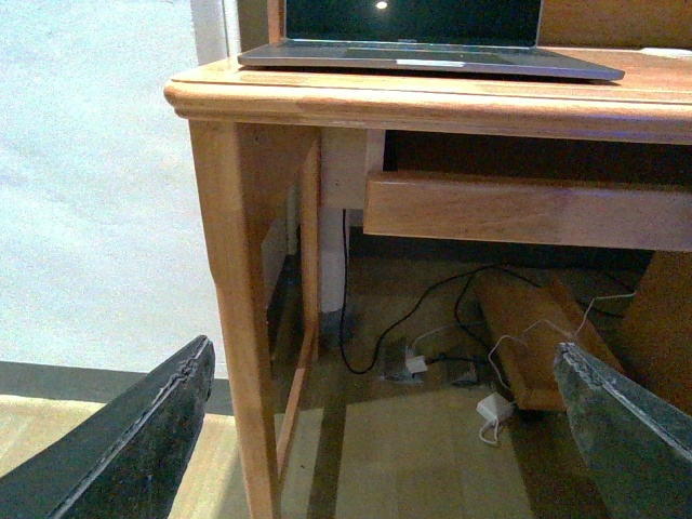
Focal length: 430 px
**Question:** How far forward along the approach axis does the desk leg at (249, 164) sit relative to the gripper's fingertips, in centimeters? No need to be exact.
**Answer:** 26 cm

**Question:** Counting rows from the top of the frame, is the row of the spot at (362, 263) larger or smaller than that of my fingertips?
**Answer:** smaller

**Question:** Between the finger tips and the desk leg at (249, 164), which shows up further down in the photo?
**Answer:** the finger tips

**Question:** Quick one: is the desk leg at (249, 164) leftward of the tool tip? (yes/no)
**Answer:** yes

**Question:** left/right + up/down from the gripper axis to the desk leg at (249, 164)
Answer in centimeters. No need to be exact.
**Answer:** left by 9 cm, down by 3 cm

